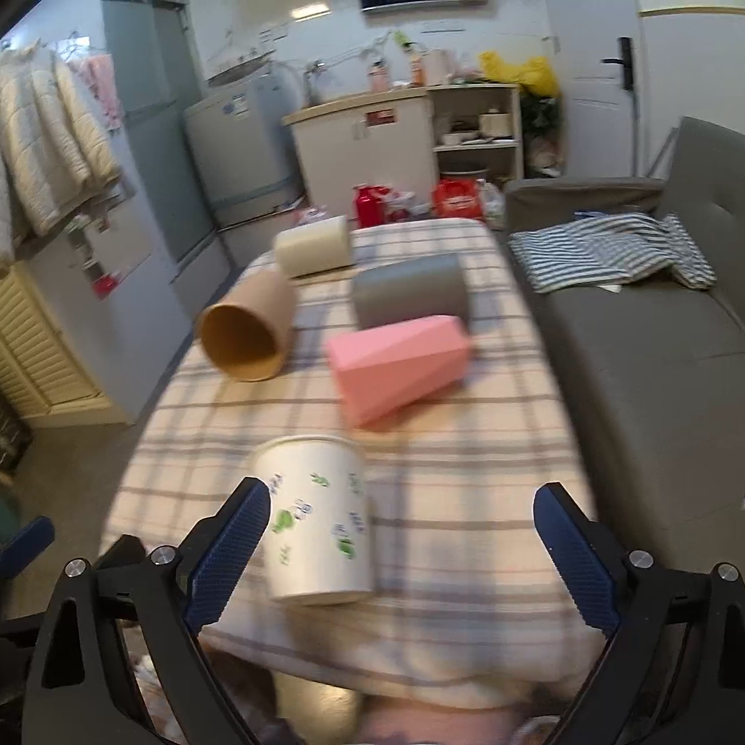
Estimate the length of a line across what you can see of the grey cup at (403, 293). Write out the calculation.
True span ≈ 9.9 cm
Opposite edges: (350, 298), (468, 288)
Apparent span = √((468 − 350)² + (298 − 288)²) = 118 px
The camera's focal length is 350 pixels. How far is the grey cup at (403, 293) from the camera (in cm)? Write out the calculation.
Depth = focal length × true span ÷ apparent span = 350 × 9.9 ÷ 118 = 29.4 cm
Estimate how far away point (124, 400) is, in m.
1.04
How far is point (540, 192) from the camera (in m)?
0.86
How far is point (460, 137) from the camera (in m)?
1.60
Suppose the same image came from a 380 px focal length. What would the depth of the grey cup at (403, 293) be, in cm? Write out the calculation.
Depth = focal length × true span ÷ apparent span = 380 × 9.9 ÷ 118 = 31.9 cm
